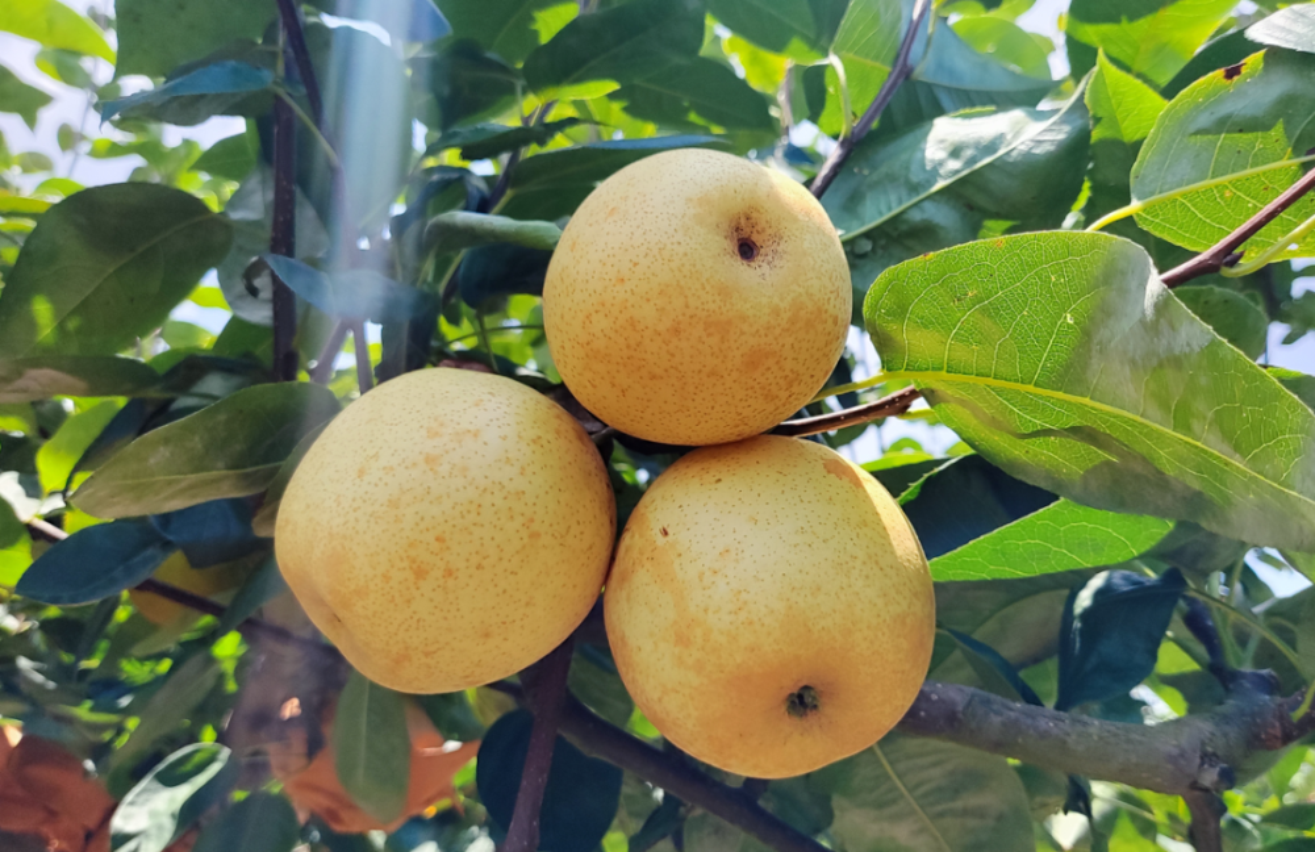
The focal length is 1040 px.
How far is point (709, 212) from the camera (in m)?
0.246
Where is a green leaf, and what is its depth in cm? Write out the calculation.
Pixel: (207, 451)
Opposite edges: (78, 506), (335, 399)
Size in the image = sqrt((335 - 78)^2 + (506 - 399)^2) = 278 px
Real size ≈ 7.4 cm
Distance from the camera = focal length * real size / size in the image = 1040 * 7.4 / 278 = 27.7 cm
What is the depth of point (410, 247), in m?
0.317
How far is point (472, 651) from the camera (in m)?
0.251
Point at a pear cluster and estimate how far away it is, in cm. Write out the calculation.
Pixel: (702, 550)
Opposite edges: (276, 529), (871, 476)
Size in the image = sqrt((871 - 276)^2 + (529 - 476)^2) = 597 px
Real size ≈ 14.3 cm
Distance from the camera = focal length * real size / size in the image = 1040 * 14.3 / 597 = 24.9 cm
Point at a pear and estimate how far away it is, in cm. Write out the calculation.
Pixel: (446, 529)
Opposite edges: (293, 592), (601, 466)
Size in the image = sqrt((601 - 293)^2 + (592 - 466)^2) = 333 px
Real size ≈ 8.0 cm
Distance from the camera = focal length * real size / size in the image = 1040 * 8.0 / 333 = 25.0 cm
